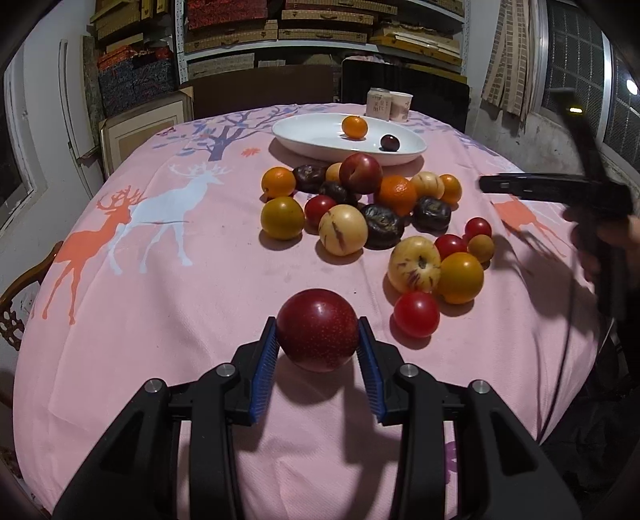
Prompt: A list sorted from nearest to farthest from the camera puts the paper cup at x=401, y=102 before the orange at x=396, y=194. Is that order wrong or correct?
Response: wrong

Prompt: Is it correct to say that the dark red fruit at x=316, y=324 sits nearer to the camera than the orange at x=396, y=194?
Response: yes

